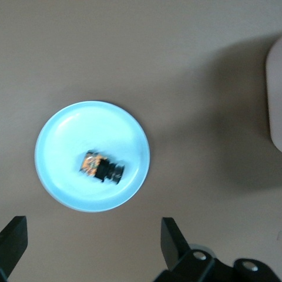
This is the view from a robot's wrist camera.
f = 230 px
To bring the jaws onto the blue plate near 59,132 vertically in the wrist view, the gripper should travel 6 cm up.
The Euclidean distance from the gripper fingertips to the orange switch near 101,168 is 20 cm.
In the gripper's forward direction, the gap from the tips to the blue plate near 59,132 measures 22 cm.
